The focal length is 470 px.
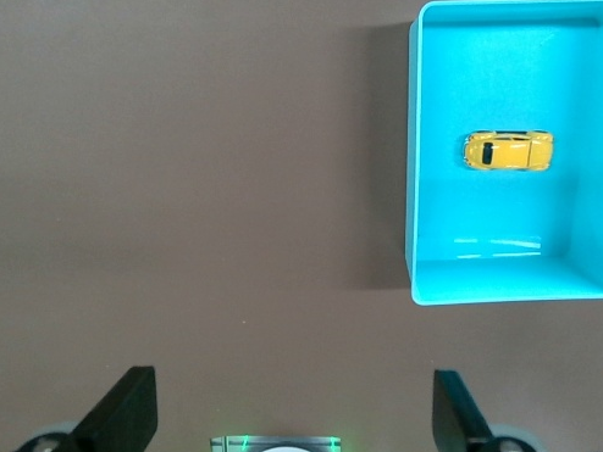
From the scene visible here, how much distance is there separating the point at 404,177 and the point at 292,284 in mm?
205

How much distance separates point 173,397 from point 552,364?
1.804 ft

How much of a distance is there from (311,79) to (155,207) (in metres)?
0.254

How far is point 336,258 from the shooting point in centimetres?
62.4

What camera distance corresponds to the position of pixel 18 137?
0.587m

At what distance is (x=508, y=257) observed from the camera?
612 millimetres

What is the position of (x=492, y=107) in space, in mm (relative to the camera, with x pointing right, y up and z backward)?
(231, 143, -553)

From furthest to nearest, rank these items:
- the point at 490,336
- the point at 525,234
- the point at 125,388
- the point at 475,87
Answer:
the point at 490,336 > the point at 525,234 > the point at 475,87 > the point at 125,388

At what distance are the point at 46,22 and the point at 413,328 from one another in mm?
591

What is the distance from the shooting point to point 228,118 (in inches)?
22.40

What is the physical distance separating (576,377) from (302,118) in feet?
1.778

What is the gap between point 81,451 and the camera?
115 mm

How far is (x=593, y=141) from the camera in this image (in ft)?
1.770

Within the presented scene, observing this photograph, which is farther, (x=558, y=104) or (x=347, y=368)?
(x=347, y=368)

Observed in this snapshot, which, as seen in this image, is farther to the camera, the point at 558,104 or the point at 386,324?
the point at 386,324

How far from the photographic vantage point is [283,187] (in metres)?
0.594

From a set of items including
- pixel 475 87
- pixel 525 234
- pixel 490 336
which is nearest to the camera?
pixel 475 87

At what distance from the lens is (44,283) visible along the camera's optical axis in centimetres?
65.2

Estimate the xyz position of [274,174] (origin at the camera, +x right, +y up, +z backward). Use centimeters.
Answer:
(-3.3, 6.4, -58.9)

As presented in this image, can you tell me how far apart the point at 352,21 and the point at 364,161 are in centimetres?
16.4

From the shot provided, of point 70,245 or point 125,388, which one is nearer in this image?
point 125,388

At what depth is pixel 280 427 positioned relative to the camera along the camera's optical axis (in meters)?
0.716

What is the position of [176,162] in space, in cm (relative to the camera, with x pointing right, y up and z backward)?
(-15.3, 7.9, -59.0)
